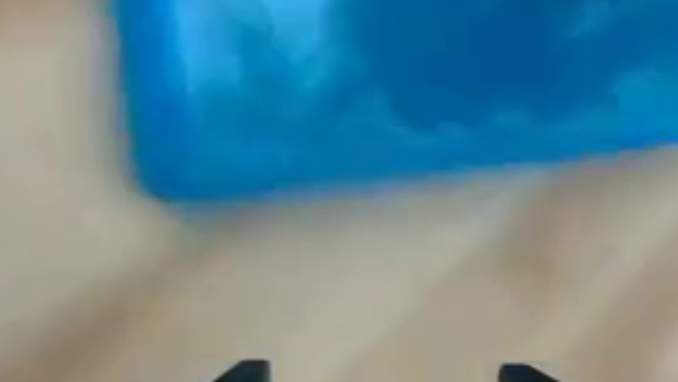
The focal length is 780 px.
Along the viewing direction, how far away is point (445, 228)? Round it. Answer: 23 cm.
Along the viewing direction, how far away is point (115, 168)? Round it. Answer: 17 cm.
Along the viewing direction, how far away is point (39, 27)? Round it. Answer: 16 cm.
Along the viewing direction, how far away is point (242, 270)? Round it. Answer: 19 cm.
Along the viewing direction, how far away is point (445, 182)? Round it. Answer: 23 cm.
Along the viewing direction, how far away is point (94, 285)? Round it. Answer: 17 cm.
